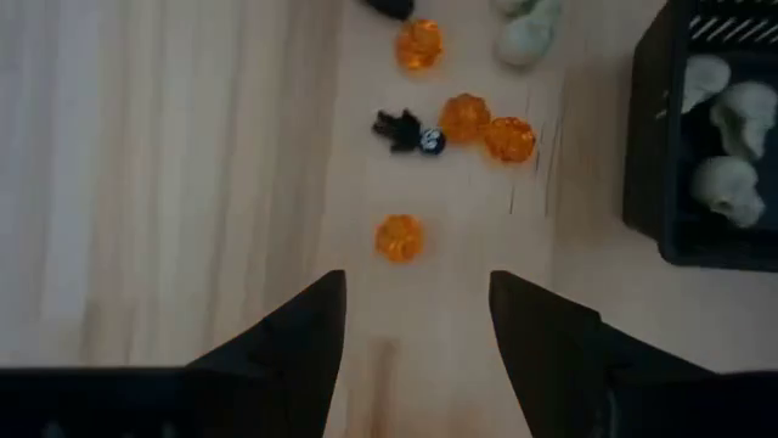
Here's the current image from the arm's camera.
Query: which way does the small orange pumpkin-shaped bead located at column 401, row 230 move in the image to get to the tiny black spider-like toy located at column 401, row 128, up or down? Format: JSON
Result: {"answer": "up"}
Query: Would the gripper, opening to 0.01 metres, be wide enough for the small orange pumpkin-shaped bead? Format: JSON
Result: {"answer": false}
